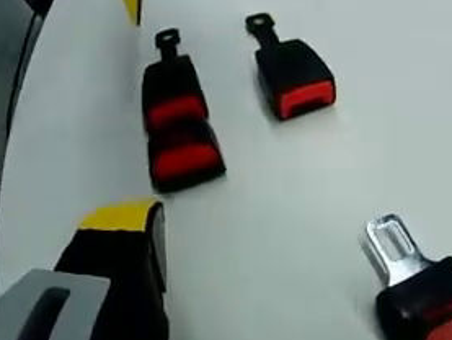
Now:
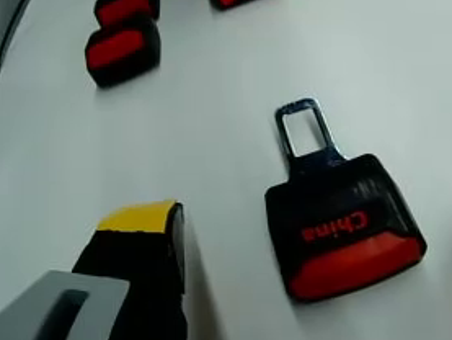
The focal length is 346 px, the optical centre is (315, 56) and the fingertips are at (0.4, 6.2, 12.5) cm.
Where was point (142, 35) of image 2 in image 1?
[212, 148]
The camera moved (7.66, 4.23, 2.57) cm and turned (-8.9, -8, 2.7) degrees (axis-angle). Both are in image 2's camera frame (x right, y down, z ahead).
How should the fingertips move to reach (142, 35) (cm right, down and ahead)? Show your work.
Match in image 1: (212, 148)
Lens distortion: too large to triangulate
Depth ≈ 20.1 cm
Right of the camera ≈ -11.0 cm
Down from the camera ≈ -1.4 cm
From the fingertips = (right, down, depth) - fingertips = (-11.0, -1.4, 20.1) - (0.4, 6.2, 12.5) = (-11.4, -7.6, 7.6) cm
Between the fingers? no
